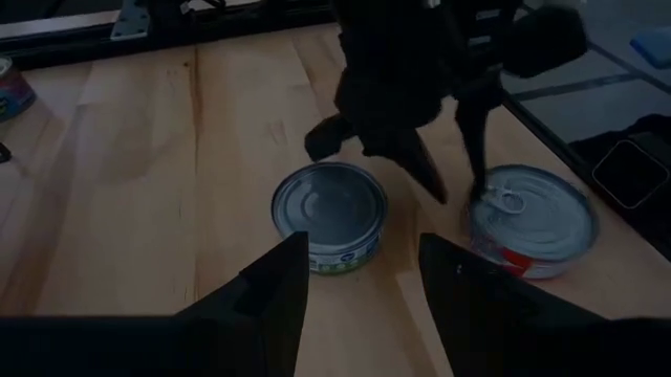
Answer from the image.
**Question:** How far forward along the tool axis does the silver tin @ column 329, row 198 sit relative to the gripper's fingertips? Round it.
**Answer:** 14 cm

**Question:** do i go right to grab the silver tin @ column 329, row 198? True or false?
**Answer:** false

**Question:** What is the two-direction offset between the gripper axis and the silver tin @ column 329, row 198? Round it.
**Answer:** 2 cm left, 4 cm down

